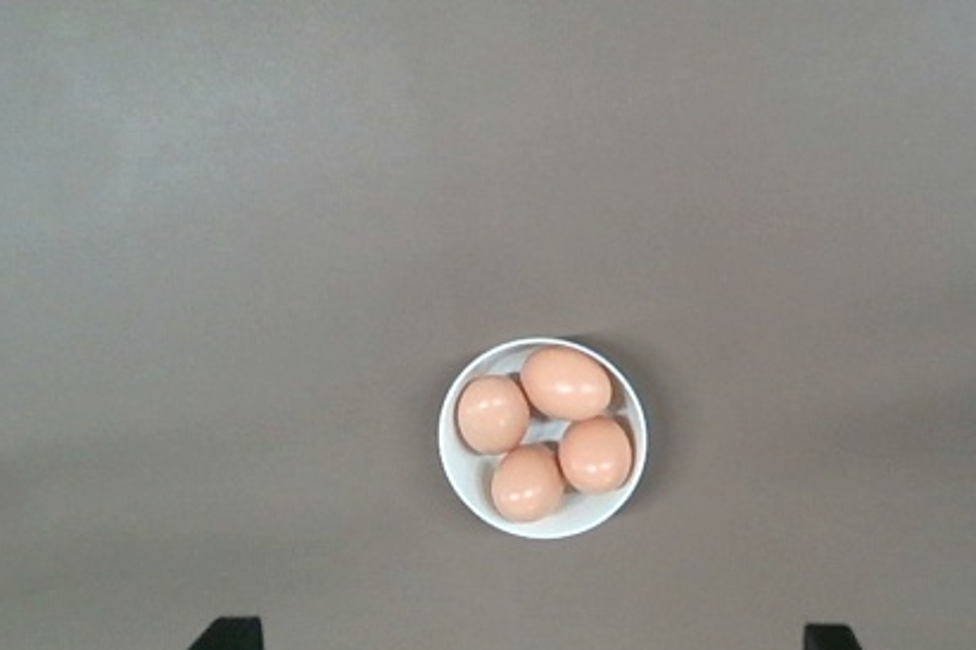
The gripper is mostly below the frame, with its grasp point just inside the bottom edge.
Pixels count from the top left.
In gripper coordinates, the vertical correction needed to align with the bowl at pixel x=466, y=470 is 0.08 m down.
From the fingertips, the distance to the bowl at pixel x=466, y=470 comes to 0.39 m.
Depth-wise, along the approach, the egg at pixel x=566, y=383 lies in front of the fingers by 0.36 m.
